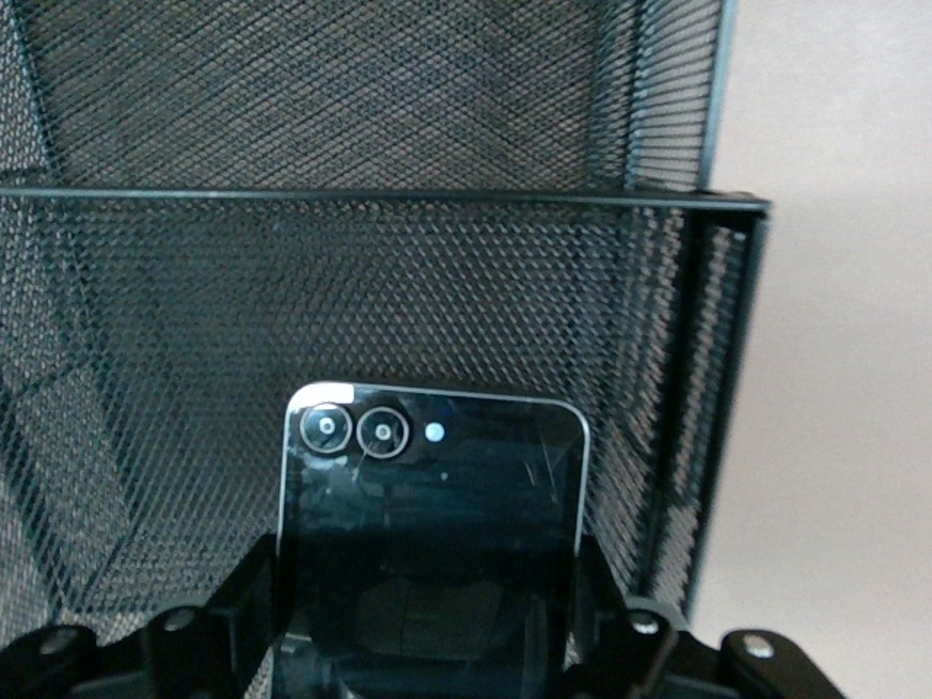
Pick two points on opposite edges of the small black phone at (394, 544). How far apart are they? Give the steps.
True size ~ 7.3 cm
Edges: (279, 538), (577, 555)
Apparent size = sqrt((577 - 279)**2 + (555 - 538)**2) = 298 px
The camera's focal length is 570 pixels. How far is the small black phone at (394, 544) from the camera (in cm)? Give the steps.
Depth = focal length * true size / apparent size = 570 * 7.3 / 298 = 14.0 cm
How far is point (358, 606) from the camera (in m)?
0.136
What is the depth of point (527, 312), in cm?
27.4
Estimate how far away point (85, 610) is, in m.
0.260
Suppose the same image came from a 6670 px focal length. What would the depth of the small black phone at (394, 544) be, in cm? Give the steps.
Depth = focal length * true size / apparent size = 6670 * 7.3 / 298 = 163.4 cm
